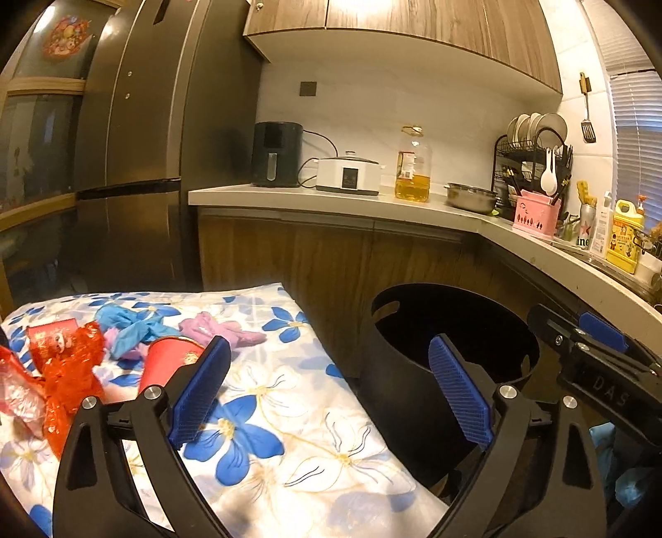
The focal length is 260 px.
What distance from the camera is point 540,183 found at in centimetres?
73.1

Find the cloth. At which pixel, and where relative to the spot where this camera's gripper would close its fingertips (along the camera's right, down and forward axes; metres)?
(289,434), offset (-0.037, 0.116, 0.069)

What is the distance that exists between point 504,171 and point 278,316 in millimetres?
1308

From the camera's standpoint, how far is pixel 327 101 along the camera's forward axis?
1.122 metres

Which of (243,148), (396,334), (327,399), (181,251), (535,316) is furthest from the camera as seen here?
(243,148)

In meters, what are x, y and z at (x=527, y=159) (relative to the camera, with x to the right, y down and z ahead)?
(0.953, -0.538, 0.865)

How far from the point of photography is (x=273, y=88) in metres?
1.114

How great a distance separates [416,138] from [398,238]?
542 millimetres

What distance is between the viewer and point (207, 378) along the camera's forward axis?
8.3 cm

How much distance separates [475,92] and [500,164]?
432 millimetres

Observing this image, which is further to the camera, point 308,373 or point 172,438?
point 308,373

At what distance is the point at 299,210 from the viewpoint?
2.565 feet

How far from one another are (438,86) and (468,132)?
30.2 centimetres

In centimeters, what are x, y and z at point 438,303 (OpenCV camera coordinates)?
(17.3, 5.1, 37.8)

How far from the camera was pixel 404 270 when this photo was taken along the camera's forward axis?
0.810 metres

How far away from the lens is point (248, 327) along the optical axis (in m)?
0.376

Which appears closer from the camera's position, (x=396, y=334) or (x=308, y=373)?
(x=308, y=373)

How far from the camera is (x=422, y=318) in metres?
0.388
